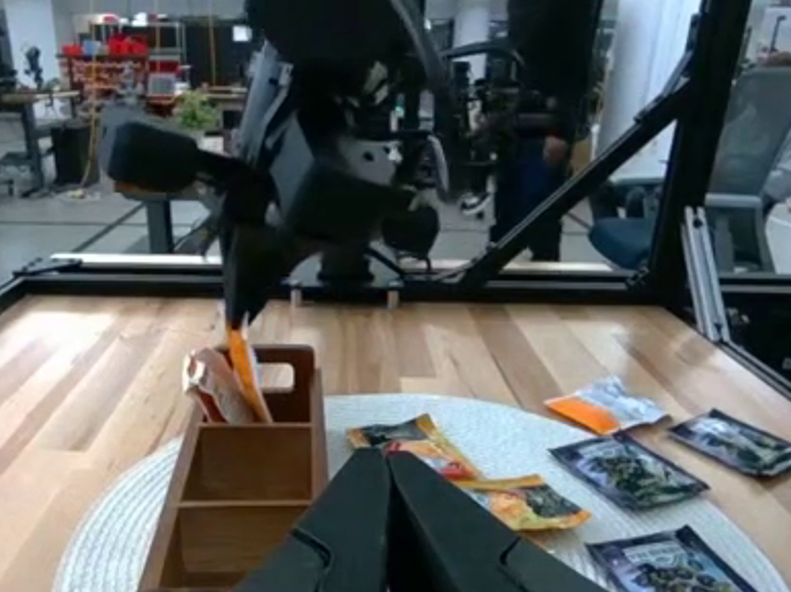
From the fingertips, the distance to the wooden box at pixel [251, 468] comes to 28cm.
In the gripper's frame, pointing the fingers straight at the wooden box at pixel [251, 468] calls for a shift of 6cm to the left and 13cm down.
